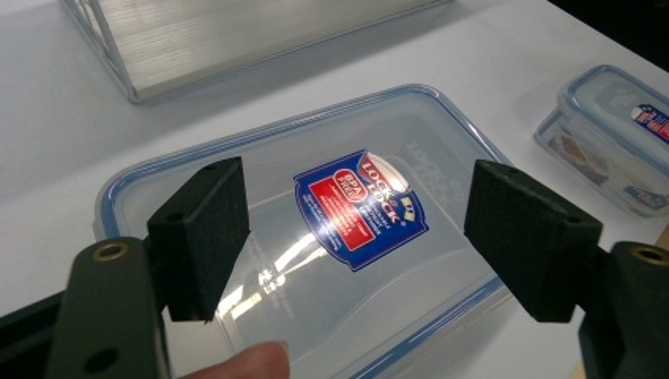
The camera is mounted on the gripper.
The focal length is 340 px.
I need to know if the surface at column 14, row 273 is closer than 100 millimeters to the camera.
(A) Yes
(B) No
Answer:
(B) No
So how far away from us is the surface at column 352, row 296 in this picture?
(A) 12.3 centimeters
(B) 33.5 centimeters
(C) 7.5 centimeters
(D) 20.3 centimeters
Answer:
(D) 20.3 centimeters
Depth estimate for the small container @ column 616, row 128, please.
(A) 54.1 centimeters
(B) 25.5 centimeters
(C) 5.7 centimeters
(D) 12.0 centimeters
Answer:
(B) 25.5 centimeters
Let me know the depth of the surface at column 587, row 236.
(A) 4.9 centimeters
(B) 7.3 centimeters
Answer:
(B) 7.3 centimeters
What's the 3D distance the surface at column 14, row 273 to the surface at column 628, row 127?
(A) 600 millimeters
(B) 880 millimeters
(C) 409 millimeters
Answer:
(C) 409 millimeters
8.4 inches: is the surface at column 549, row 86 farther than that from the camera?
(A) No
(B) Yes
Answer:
(B) Yes
